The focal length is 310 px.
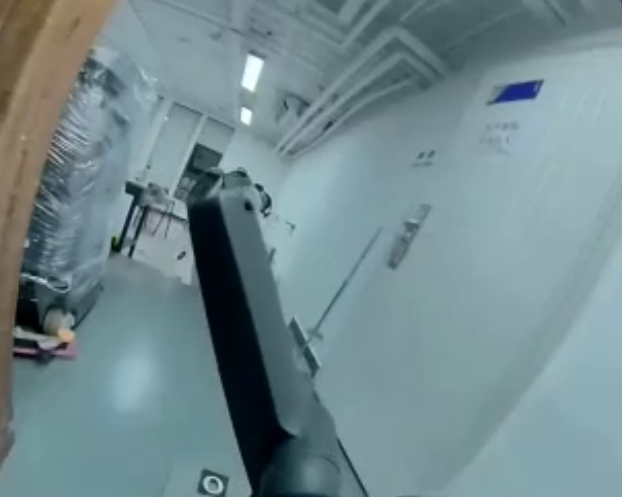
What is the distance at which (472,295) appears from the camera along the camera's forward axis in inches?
39.12

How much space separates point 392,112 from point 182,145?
461.7 cm

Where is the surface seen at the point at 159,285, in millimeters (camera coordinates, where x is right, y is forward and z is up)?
(-1137, 2239, -231)

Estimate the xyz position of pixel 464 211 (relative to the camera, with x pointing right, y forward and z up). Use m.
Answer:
(0.617, 1.237, 0.176)

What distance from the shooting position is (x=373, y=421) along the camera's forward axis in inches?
43.10

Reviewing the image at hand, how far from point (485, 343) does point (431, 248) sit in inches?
21.15

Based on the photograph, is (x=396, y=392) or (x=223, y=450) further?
(x=396, y=392)

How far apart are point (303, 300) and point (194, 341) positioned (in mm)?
1101

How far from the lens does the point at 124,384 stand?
99.2cm

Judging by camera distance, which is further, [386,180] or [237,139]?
[237,139]

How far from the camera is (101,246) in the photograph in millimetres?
1218

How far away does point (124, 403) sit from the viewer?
0.894m

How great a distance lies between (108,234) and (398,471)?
4.966 feet

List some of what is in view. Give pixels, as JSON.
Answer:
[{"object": "long black plastic nozzle", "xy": [237, 314]}]

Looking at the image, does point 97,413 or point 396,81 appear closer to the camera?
point 97,413

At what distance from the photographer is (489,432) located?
2.224 feet

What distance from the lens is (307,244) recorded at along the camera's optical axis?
3.101 metres

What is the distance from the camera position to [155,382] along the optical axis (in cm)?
109.2
